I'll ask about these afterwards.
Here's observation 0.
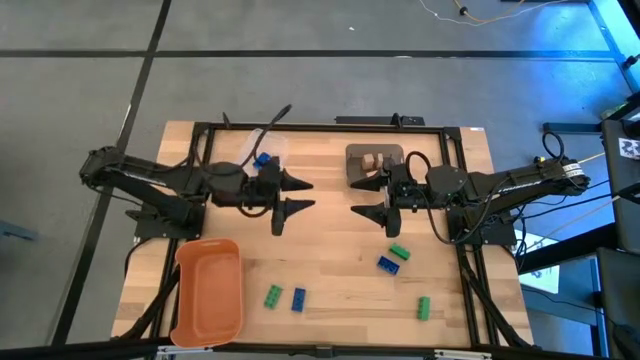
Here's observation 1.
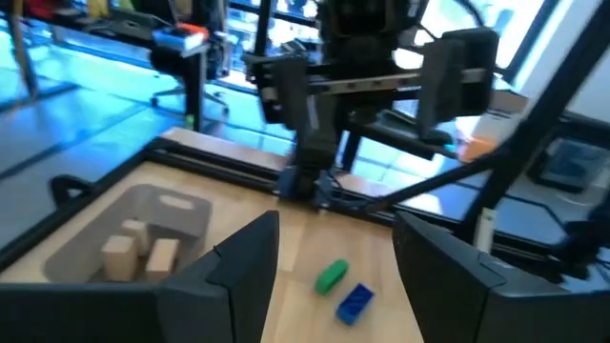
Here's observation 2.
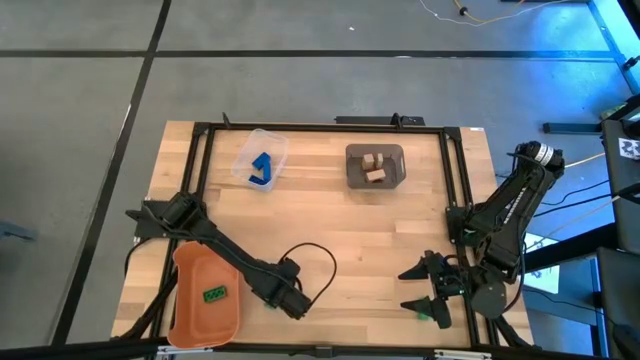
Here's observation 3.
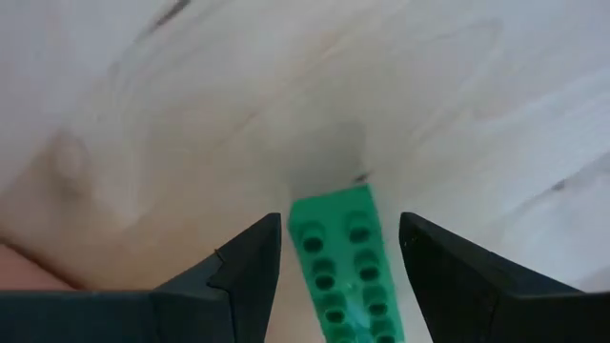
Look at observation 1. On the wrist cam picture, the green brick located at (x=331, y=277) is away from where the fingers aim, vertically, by 28.6cm down.
